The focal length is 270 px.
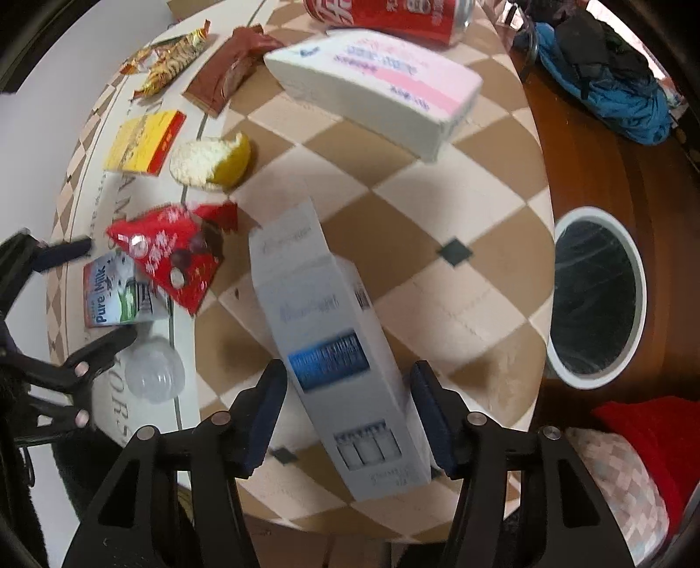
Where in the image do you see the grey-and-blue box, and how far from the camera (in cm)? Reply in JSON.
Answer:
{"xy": [333, 345], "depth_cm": 8.7}

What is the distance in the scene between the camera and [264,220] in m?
0.127

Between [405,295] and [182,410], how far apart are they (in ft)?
0.484

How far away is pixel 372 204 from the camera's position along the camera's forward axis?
0.117m

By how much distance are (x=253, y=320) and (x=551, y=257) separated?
15.4 cm

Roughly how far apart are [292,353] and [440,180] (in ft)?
0.323

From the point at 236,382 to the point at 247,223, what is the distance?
83mm

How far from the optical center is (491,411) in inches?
4.25

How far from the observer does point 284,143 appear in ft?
0.410

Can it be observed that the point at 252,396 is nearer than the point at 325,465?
Yes

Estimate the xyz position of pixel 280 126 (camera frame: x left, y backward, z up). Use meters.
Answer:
(0.038, -0.126, 0.096)

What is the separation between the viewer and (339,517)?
4.61 inches

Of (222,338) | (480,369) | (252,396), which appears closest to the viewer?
(252,396)

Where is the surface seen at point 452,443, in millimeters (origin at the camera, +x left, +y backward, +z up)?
(-28, -61, -40)

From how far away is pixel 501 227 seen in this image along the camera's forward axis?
0.352 feet

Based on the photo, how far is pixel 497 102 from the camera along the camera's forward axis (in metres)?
0.107

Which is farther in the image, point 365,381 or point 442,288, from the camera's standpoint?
point 442,288

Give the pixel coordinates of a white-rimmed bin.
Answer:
(595, 297)

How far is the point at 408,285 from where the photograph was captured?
0.113 meters
